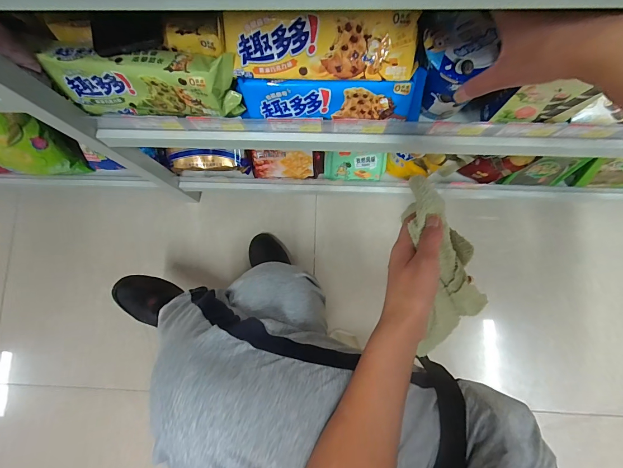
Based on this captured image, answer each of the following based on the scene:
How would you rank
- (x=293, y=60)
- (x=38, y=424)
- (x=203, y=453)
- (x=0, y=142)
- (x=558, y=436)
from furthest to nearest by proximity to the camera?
1. (x=38, y=424)
2. (x=558, y=436)
3. (x=0, y=142)
4. (x=293, y=60)
5. (x=203, y=453)

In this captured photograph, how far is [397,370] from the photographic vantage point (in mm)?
259

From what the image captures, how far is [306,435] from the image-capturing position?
9.83 inches

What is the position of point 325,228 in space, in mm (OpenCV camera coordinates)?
(37, -15, 830)

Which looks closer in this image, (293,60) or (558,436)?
(293,60)

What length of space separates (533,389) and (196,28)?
0.974 m

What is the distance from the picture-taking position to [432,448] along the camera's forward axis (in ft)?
0.958

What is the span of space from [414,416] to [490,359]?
0.593 metres

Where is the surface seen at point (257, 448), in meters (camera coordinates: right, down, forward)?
(-0.039, 0.157, 0.235)

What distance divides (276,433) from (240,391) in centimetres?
4.2

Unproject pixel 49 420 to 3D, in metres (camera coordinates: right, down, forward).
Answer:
(-0.690, 0.491, 0.846)

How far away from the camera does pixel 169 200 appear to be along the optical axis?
2.908 ft

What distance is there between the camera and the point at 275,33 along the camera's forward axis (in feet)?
1.119

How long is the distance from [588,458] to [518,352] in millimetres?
277

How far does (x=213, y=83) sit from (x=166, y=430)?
337mm

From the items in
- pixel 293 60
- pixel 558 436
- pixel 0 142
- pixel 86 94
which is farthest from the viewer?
pixel 558 436

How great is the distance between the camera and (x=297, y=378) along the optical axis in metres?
0.265

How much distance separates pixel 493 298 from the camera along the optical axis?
78.6 cm

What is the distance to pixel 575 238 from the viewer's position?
792 millimetres

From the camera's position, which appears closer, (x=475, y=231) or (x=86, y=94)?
(x=86, y=94)

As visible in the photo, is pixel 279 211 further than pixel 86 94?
Yes

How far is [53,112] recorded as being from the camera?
38.9 cm

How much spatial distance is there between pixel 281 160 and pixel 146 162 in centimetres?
25.3
